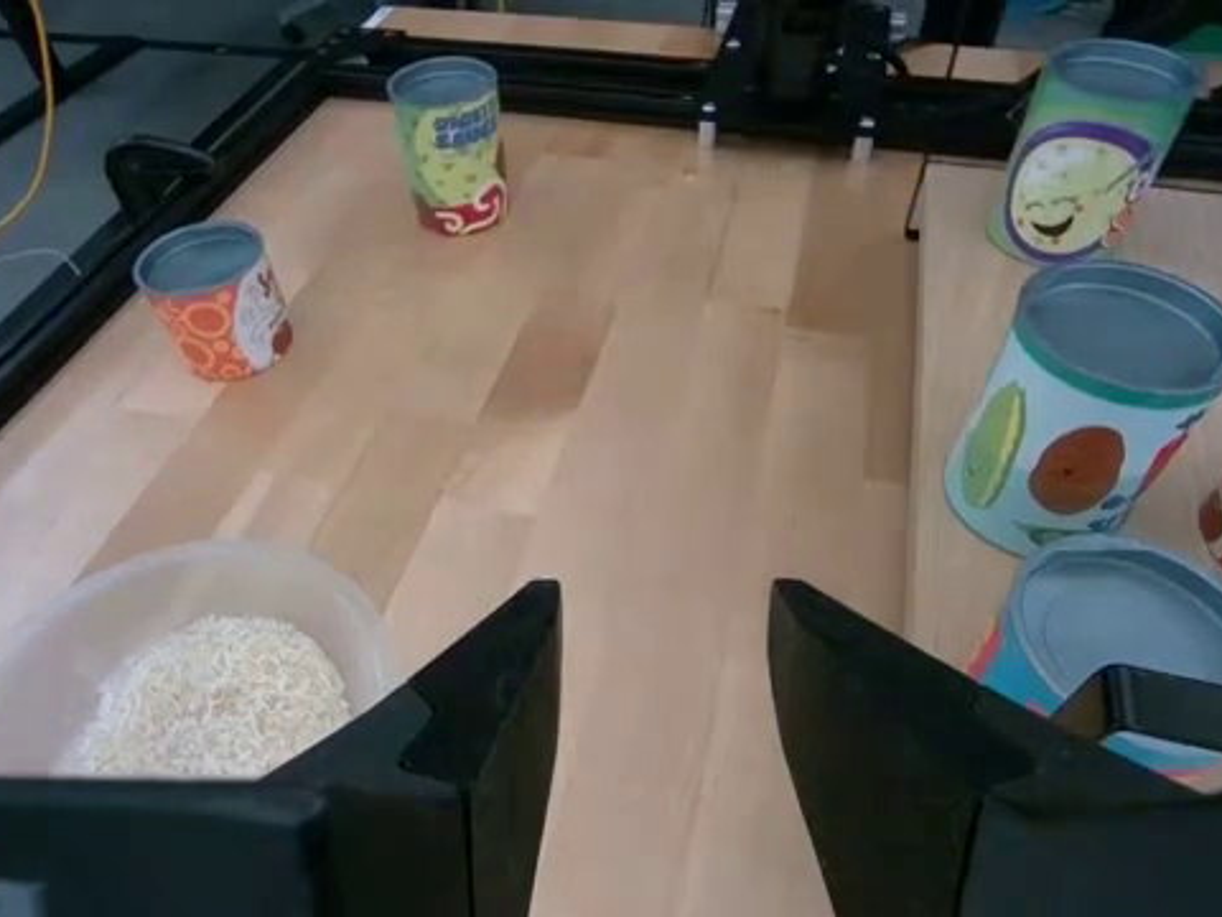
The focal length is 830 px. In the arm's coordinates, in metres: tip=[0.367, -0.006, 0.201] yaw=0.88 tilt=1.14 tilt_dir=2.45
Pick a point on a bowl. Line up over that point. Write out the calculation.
Bowl: at (14, 722)
Where the gripper would land: below the picture
Error right in the picture ≈ -0.208 m
Error up in the picture ≈ 0.076 m
Picture right, in the arm's axes = (cos(yaw), sin(yaw)) = (cos(0.88), sin(0.88)) = (0.637, 0.771)
Picture up, in the arm's axes = (-sin(yaw), cos(yaw)) = (-0.771, 0.637)
Move = error right × picture right + error up × picture up = -0.208 × (0.637, 0.771) + 0.076 × (-0.771, 0.637) = (-0.191, -0.112) m
Goal = tip + move = (0.367, -0.006) + (-0.191, -0.112) = (0.176, -0.118) m
Distance to move = √((-0.191)² + (-0.112)²) = 0.221 m
Lined up to begin with (within 0.02 m)? 0.221 ≥ 0.02, so no
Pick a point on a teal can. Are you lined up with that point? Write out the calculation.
Teal can: at (1118, 87)
Where the gripper would land: below the picture
Error right in the picture ≈ 0.225 m
Error up in the picture ≈ 0.310 m
Picture right, in the arm's axes = (cos(yaw), sin(yaw)) = (cos(0.88), sin(0.88)) = (0.637, 0.771)
Picture up, in the arm's axes = (-sin(yaw), cos(yaw)) = (-0.771, 0.637)
Move = error right × picture right + error up × picture up = 0.225 × (0.637, 0.771) + 0.310 × (-0.771, 0.637) = (-0.096, 0.371) m
Goal = tip + move = (0.367, -0.006) + (-0.096, 0.371) = (0.271, 0.365) m
Distance to move = √((-0.096)² + 0.371²) = 0.383 m
Lined up (within 0.02 m)? 0.383 ≥ 0.02, so no
